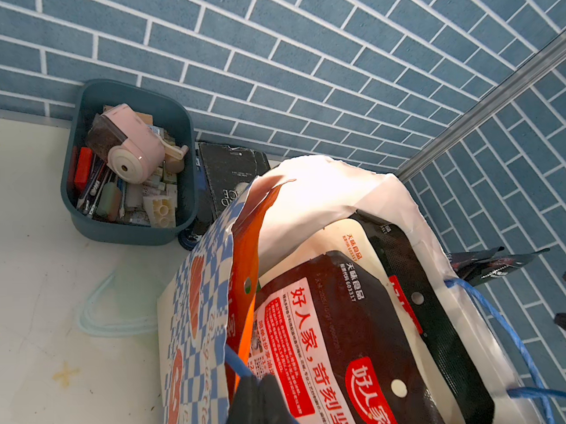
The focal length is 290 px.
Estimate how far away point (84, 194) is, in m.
0.378
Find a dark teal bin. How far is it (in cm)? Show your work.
Position in the image: (102, 93)
Opposite edges: (123, 243), (142, 89)
Apparent size = √((142 - 123)² + (243 - 89)²) = 155 px
Real size ≈ 24.0 cm
Distance = focal length · real size / apparent size = 290 · 24.0 / 155 = 44.9 cm
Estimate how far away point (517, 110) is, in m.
0.662
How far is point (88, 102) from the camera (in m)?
0.442
